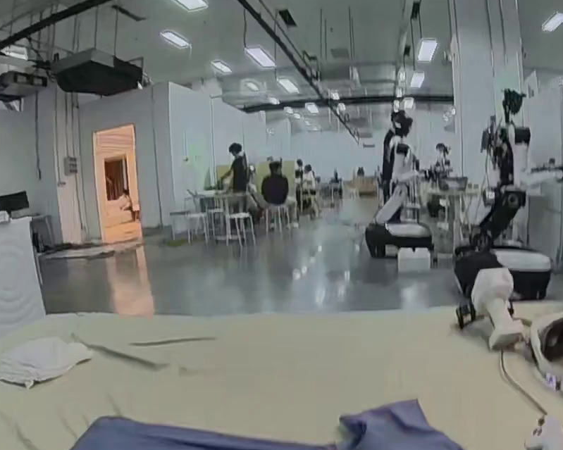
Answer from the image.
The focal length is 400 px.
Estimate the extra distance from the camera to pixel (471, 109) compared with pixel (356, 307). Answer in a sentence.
Behind pixel (356, 307), at a greater camera distance, sits pixel (471, 109), by 9.8 feet.
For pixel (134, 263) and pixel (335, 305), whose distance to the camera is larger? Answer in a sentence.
Of pixel (134, 263) and pixel (335, 305), the camera is farther from pixel (134, 263).
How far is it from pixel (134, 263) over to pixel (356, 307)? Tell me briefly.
Going straight from pixel (134, 263) to pixel (356, 307) covers 11.8 feet.
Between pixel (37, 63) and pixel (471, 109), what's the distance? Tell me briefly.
Straight-line distance, pixel (37, 63) to pixel (471, 109): 25.2 feet.
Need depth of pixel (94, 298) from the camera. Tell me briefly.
The scene depth at pixel (94, 298) is 11.9 feet.
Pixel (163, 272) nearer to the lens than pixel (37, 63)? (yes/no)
yes
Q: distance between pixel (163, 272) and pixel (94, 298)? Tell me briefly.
Going straight from pixel (163, 272) to pixel (94, 298) covers 3.4 feet.
